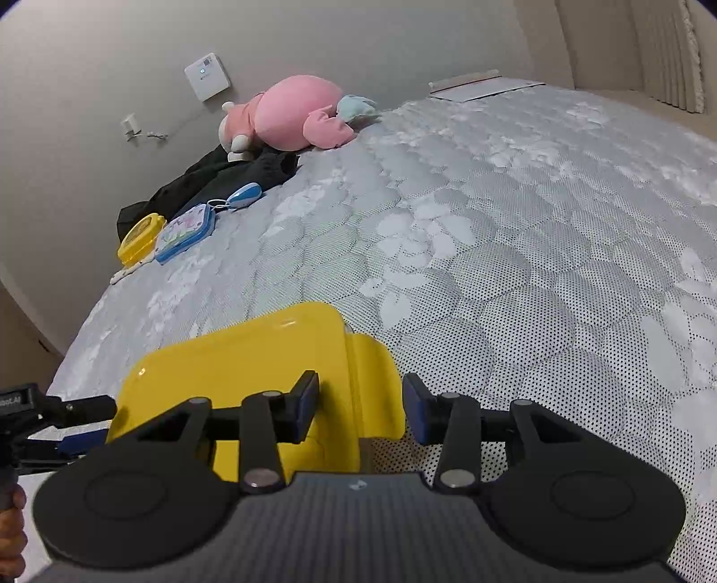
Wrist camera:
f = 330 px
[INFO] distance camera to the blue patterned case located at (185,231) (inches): 24.0
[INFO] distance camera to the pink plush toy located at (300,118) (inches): 30.1
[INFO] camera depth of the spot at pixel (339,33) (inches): 33.7
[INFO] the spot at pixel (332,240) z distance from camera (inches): 16.1
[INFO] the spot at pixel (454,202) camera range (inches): 14.7
